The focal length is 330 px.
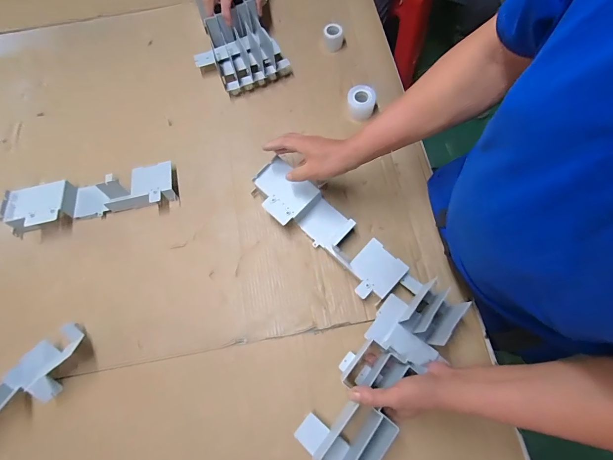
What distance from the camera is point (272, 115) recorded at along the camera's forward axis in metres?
0.724

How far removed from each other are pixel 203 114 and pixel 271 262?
14.71 inches

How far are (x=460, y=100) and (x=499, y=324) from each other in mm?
329

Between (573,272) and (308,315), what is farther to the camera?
(308,315)

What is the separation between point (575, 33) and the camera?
231mm

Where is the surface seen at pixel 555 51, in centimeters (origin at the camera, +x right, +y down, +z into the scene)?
(18.9, -13.5, 24.8)

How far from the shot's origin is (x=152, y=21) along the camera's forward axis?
31.63 inches

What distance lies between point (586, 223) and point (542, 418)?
9.05 inches

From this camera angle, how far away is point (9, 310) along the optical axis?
24.10 inches

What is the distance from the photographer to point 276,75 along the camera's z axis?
732 mm

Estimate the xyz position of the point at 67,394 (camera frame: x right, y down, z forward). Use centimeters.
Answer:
(-41.0, 28.3, 56.1)

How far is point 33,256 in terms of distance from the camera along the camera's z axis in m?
0.633

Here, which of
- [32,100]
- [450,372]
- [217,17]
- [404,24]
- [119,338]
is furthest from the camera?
[404,24]

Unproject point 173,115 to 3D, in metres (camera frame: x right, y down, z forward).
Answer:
(-0.298, -0.256, 0.731)

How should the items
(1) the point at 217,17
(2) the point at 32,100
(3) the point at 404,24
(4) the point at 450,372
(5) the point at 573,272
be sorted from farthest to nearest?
(3) the point at 404,24 → (2) the point at 32,100 → (1) the point at 217,17 → (4) the point at 450,372 → (5) the point at 573,272

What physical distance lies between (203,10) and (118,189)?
43.3cm

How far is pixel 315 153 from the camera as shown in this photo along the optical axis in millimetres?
521

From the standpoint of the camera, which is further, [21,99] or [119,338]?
[21,99]

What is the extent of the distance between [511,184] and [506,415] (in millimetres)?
261

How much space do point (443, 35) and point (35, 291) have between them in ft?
4.987

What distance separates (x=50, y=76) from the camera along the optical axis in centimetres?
77.3

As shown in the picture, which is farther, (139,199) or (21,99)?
(21,99)

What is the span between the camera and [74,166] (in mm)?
720
